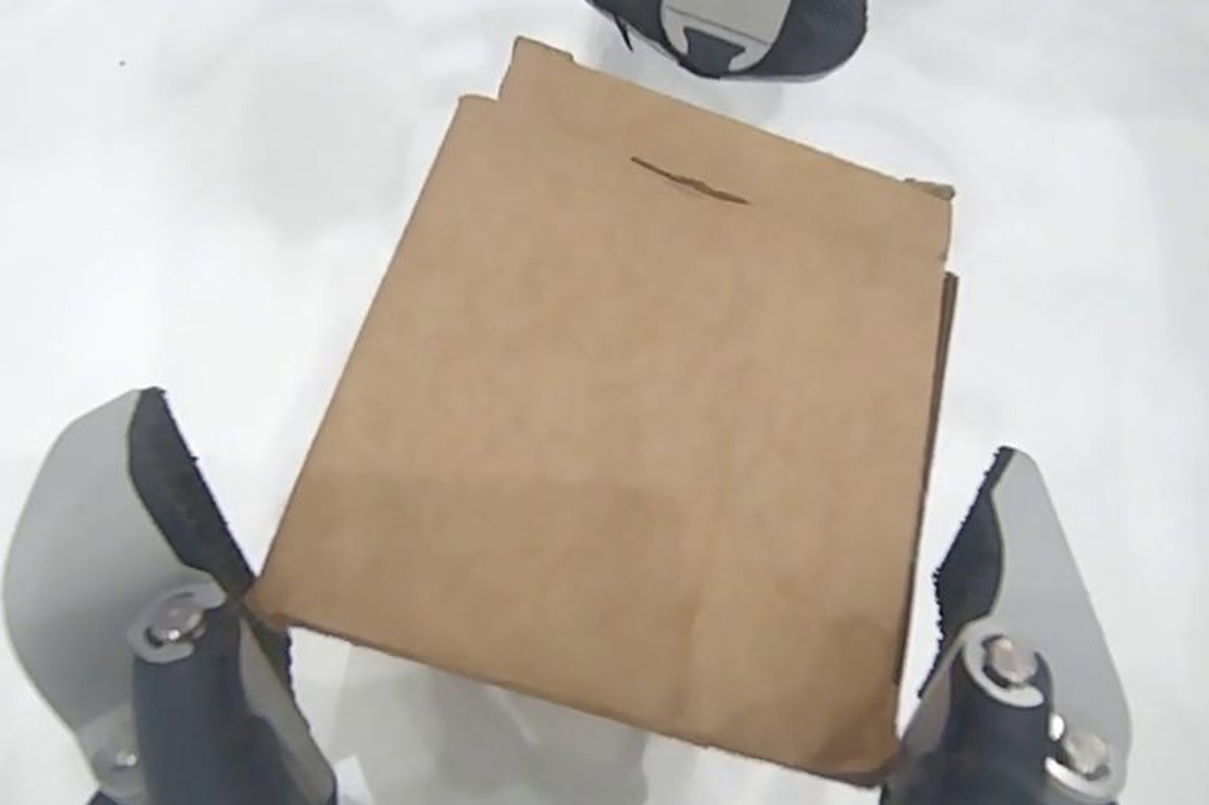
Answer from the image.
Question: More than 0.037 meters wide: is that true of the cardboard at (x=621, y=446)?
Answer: Yes

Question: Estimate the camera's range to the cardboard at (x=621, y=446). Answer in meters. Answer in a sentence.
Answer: The z-distance from the camera to the cardboard at (x=621, y=446) is 0.098 meters.

